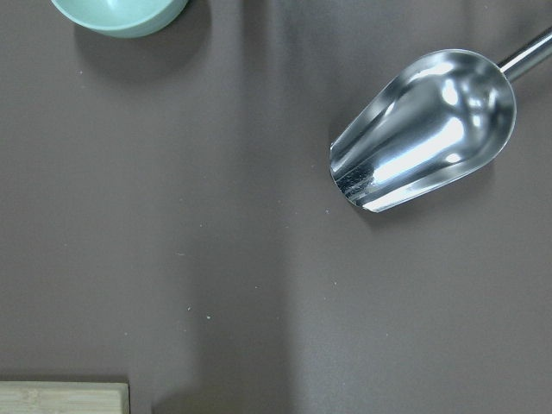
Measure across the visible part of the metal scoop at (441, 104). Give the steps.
True span ≈ 10.0 cm
Opposite edges: (420, 57), (473, 171)
Span in the image = √((473 − 420)² + (171 − 57)²) = 126 px
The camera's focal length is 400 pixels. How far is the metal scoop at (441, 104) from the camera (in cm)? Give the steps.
Depth = focal length × true span ÷ span in the image = 400 × 10.0 ÷ 126 = 31.7 cm
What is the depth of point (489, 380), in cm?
33.8
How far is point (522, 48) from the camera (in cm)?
30.5
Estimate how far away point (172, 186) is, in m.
0.372
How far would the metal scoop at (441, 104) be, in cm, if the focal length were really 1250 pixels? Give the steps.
Depth = focal length × true span ÷ span in the image = 1250 × 10.0 ÷ 126 = 99.2 cm
